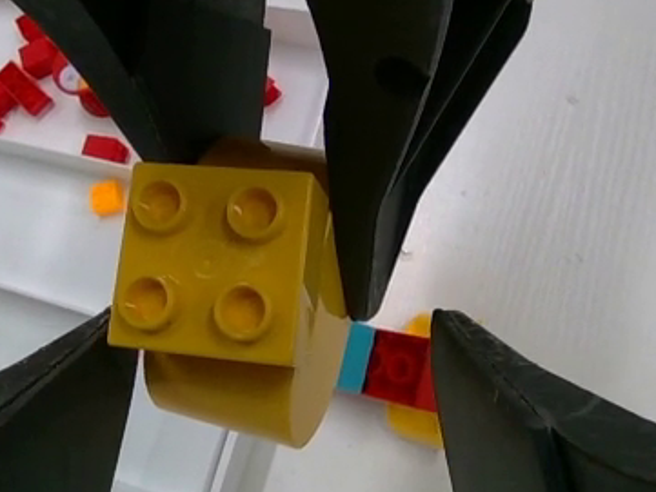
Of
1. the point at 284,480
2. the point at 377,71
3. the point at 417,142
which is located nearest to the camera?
the point at 377,71

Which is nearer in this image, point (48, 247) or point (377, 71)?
point (377, 71)

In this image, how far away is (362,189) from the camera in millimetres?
126

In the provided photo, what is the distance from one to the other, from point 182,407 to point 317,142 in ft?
0.90

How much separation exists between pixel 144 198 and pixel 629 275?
293 mm

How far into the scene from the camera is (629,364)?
13.45 inches

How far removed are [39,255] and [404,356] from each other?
8.83 inches

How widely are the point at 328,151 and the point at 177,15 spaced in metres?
0.04

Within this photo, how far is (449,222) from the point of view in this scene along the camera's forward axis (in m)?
0.37

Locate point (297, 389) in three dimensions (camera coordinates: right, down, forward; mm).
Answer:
(-6, 26, 129)

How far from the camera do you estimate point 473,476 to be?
11.3cm

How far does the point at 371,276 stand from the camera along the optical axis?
147mm

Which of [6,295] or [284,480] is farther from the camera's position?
[6,295]

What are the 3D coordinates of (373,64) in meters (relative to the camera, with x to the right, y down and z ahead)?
(0.006, -0.026, 0.102)

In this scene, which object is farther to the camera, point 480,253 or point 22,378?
point 480,253

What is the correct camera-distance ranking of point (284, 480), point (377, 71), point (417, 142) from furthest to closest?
point (284, 480)
point (417, 142)
point (377, 71)

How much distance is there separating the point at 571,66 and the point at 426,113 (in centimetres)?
27.7

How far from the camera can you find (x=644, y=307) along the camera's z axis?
0.35 meters

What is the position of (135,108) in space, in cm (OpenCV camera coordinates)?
(-3.5, -2.5, 13.0)

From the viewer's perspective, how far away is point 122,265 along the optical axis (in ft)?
0.39

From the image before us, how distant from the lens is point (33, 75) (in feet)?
1.41

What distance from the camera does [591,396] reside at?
0.10 m
